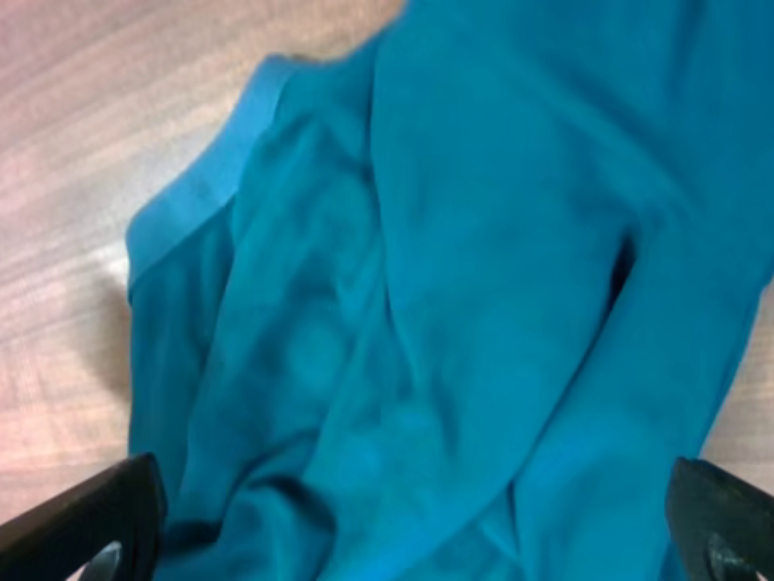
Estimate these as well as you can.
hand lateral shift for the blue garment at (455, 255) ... 1.3cm to the right
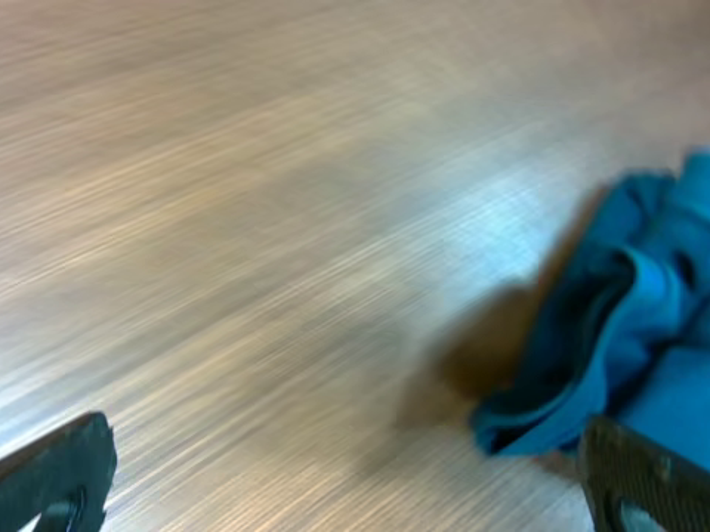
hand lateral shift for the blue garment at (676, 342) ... 14.8cm to the right
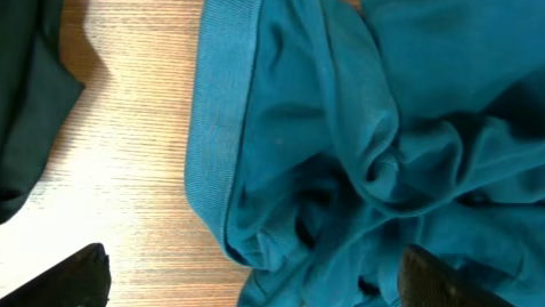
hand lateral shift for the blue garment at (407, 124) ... 9.0cm to the right
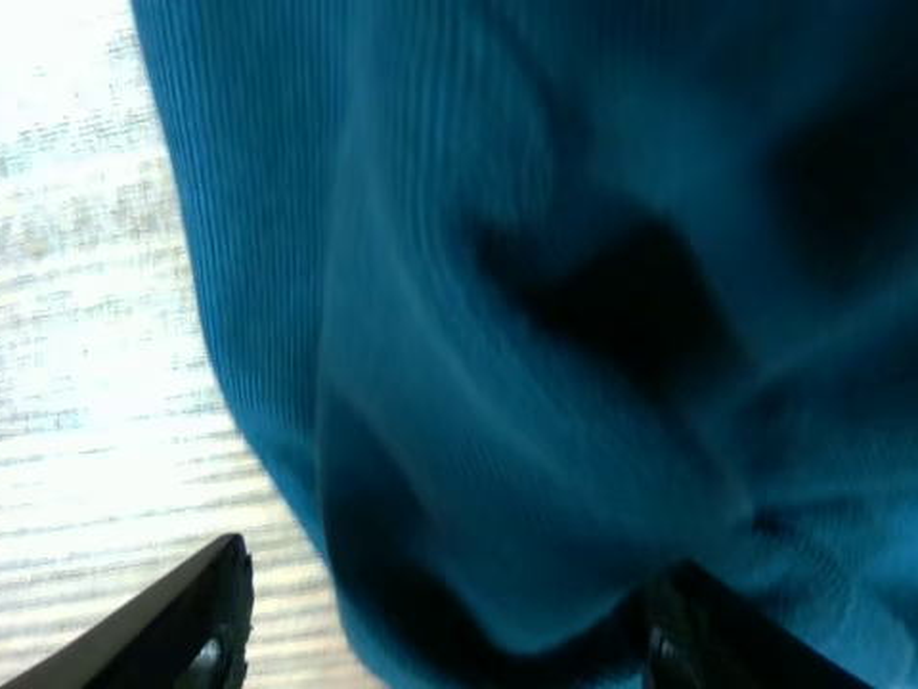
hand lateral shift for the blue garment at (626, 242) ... 2.6cm to the right
